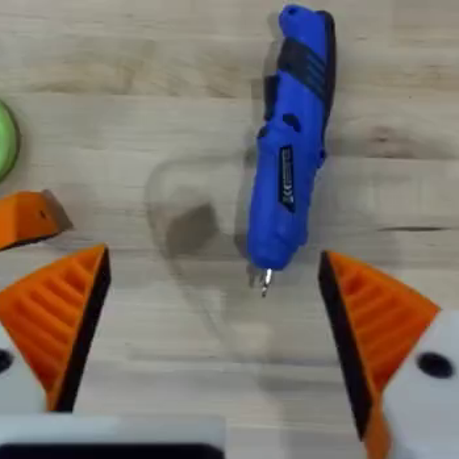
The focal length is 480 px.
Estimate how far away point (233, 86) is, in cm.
40.4
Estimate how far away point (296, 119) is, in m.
0.365
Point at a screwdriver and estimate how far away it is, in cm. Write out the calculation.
Position in the image: (299, 87)
Endpoints: (258, 148), (324, 157)
Apparent span = sqrt((324 - 258)^2 + (157 - 148)^2) = 67 px
True span: about 5.3 cm
Distance from the camera = focal length * true span / apparent span = 480 * 5.3 / 67 = 38.0 cm
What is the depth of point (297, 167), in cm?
36.6
